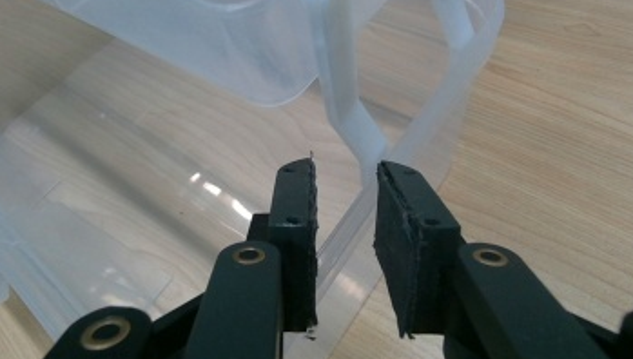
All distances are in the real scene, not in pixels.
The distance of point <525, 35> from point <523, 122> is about 7.7 cm.
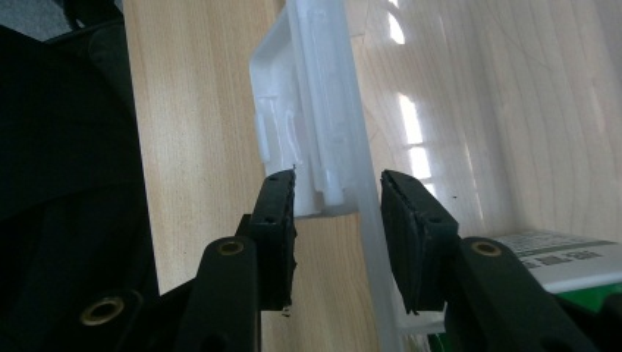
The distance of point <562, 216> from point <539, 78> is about 7.2 cm.
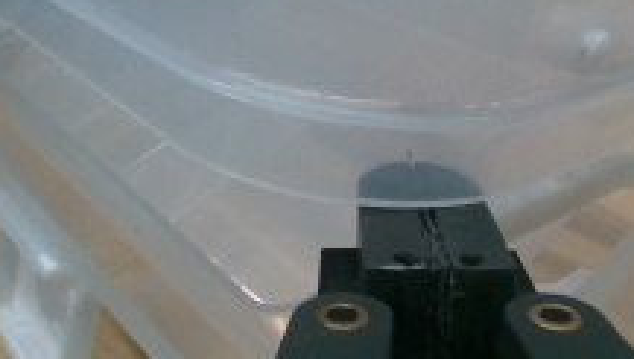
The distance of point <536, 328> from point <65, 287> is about 17.5 cm.
